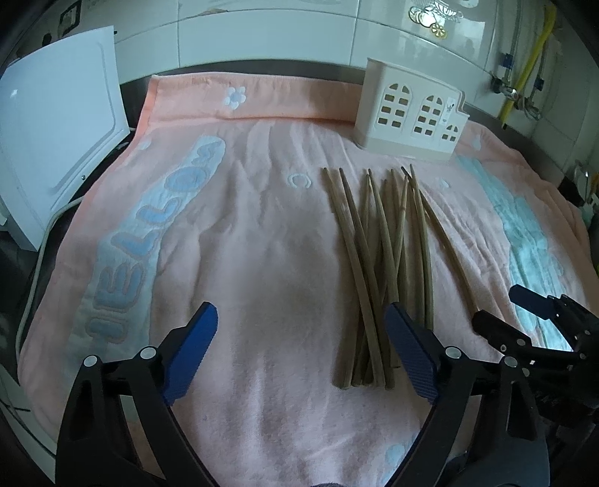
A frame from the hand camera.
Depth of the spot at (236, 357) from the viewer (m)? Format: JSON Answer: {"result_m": 0.131}
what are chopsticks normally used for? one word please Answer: eating
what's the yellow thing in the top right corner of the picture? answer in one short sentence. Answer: it looks like a yellow hose or pipe running along the tiled wall.
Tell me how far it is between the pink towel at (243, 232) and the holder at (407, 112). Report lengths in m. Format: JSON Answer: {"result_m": 0.288}
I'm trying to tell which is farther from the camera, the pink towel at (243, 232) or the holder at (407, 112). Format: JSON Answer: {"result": "holder"}
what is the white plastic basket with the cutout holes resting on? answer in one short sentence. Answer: it's resting on the pink towel.
